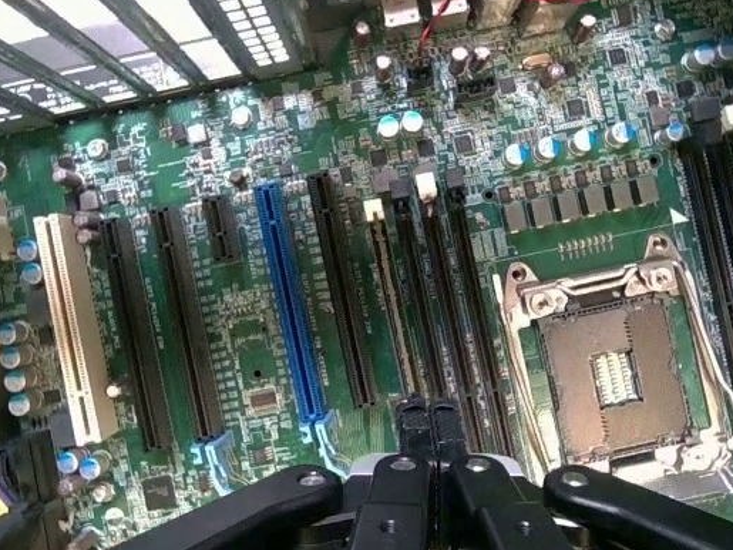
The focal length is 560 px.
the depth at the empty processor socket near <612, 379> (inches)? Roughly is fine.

It's about 8 in away.

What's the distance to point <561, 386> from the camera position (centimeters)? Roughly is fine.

I'd say 21 cm.

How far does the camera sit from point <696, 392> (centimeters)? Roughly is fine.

About 21 cm from the camera.

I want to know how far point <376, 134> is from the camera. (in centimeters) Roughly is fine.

I'd estimate 22 cm.

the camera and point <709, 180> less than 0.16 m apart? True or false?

False.

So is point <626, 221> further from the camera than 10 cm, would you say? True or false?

True.

